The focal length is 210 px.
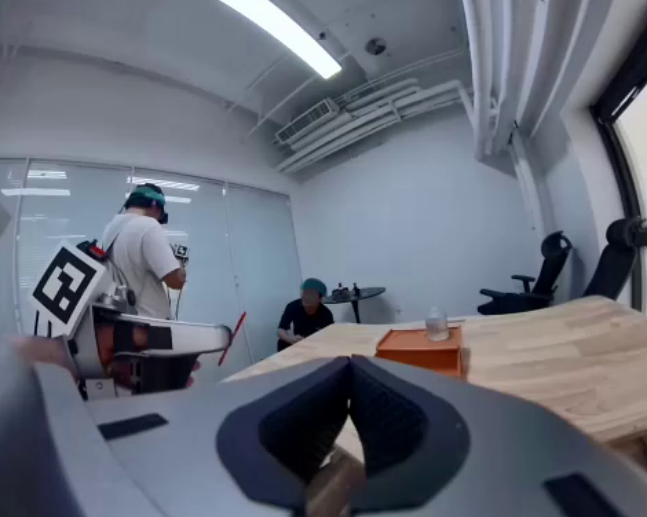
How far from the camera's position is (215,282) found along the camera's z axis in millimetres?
2211

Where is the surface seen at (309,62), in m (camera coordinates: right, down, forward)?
(-0.172, -1.671, 1.392)

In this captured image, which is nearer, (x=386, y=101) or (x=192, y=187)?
(x=386, y=101)

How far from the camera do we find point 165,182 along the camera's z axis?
6.308 feet

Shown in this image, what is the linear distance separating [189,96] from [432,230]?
3.483 metres

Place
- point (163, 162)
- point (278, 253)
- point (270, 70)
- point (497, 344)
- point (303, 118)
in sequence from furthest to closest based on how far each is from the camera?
1. point (278, 253)
2. point (303, 118)
3. point (163, 162)
4. point (270, 70)
5. point (497, 344)

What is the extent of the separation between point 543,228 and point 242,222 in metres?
3.170

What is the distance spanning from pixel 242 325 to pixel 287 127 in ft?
8.086

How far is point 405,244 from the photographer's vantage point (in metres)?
2.369

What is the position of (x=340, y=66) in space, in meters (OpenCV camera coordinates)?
(0.105, -1.703, 1.449)

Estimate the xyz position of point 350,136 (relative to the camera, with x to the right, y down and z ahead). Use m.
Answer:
(0.310, -1.536, 2.379)

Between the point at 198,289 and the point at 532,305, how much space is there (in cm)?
297.1

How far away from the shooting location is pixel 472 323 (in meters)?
0.699

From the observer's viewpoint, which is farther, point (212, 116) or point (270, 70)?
point (212, 116)

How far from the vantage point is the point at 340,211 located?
9.380 ft

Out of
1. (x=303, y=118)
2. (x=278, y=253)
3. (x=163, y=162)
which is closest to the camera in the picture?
(x=163, y=162)

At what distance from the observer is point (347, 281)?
2.860 m

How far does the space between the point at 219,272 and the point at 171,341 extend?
235.2 cm

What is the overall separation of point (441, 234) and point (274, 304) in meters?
2.244

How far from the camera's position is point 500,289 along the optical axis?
173.9 centimetres

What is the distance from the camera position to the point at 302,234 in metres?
3.240

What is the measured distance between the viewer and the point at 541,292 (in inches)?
38.75

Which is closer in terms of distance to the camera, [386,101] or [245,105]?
[386,101]
